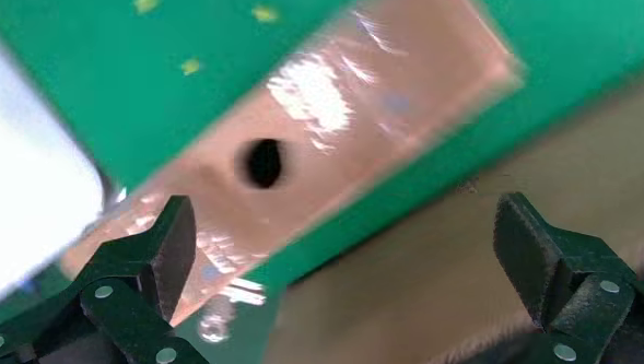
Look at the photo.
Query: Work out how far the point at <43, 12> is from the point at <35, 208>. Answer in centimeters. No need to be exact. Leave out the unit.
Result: 17
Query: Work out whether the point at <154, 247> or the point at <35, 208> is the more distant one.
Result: point at <35, 208>
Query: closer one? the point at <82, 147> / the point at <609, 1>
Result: point at <609, 1>
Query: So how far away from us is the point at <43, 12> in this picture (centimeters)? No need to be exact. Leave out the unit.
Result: 36
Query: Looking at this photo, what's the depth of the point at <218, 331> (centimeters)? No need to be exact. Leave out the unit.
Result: 44
